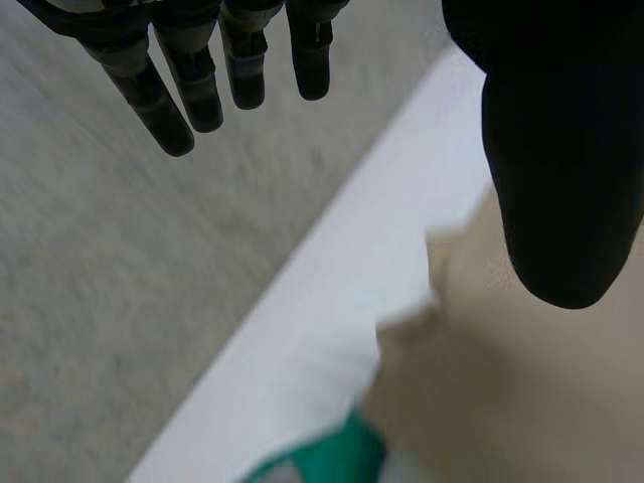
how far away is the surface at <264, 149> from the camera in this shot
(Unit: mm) It's roughly 618 millimeters from the lens.
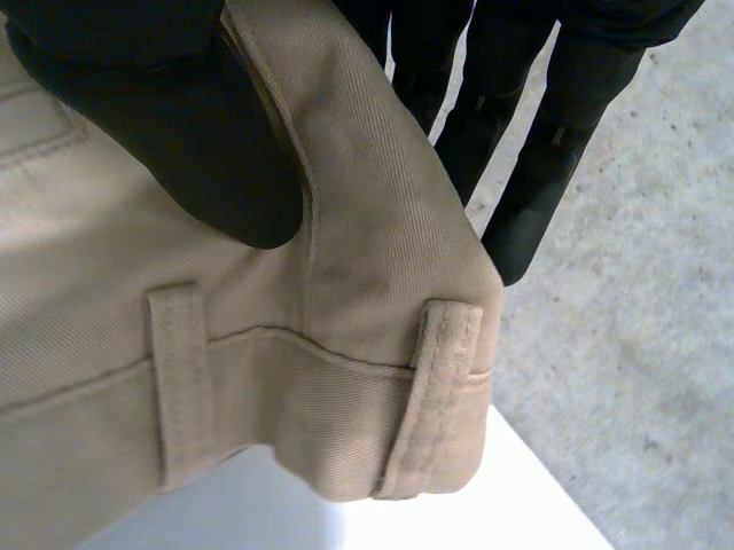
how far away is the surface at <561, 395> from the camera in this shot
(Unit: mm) It's roughly 515 millimeters from the lens.
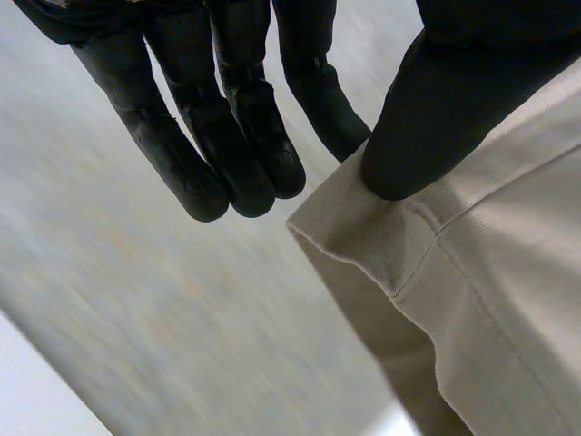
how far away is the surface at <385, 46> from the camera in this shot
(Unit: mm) It's roughly 762 millimeters from the lens.
